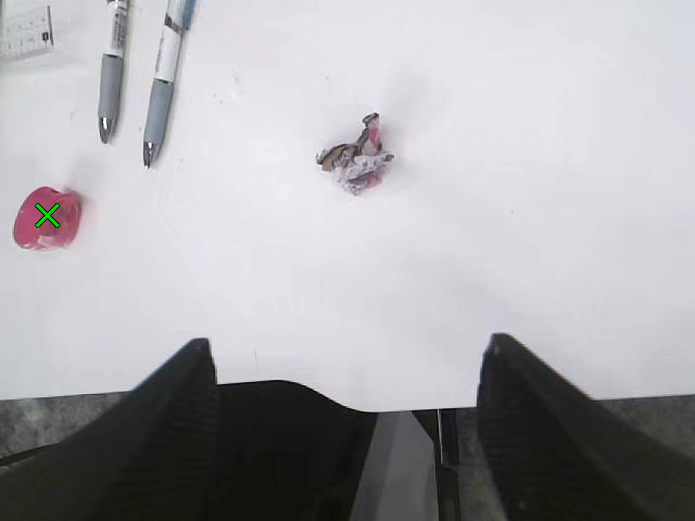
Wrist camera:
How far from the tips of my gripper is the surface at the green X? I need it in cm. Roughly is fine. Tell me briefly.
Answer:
About 29 cm from the surface at the green X.
